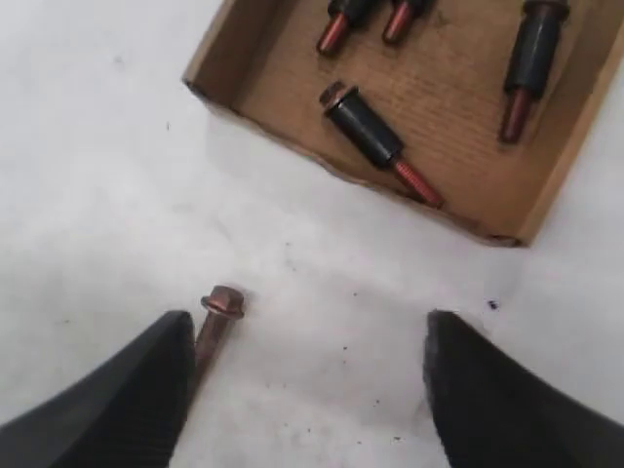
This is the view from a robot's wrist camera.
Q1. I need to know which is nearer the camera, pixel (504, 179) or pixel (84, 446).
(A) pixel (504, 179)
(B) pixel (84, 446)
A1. B

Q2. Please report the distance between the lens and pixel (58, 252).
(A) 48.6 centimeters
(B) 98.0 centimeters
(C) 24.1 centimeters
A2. C

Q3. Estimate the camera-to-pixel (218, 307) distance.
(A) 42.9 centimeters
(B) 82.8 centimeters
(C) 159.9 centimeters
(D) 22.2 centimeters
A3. D

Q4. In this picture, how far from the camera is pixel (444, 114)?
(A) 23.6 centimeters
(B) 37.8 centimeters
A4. A

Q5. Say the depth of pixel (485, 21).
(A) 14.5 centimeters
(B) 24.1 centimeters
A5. B

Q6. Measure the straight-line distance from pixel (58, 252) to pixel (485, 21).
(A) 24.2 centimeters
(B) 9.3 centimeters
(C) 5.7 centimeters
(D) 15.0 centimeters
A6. A

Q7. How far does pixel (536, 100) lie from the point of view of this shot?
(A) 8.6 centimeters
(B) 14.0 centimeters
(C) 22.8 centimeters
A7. C

